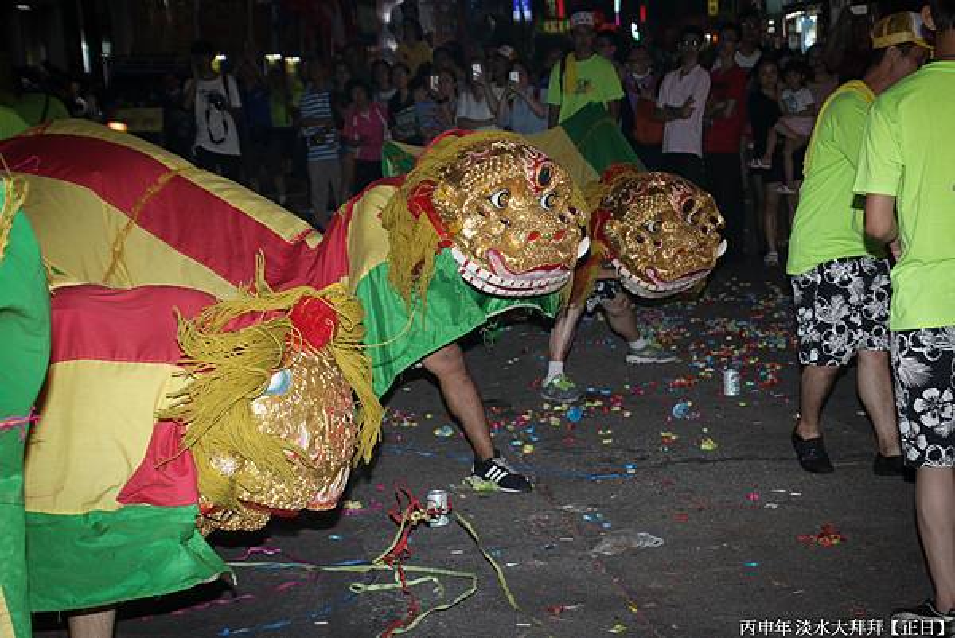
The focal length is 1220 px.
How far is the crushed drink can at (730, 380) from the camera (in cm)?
667.2
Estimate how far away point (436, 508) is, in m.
4.87
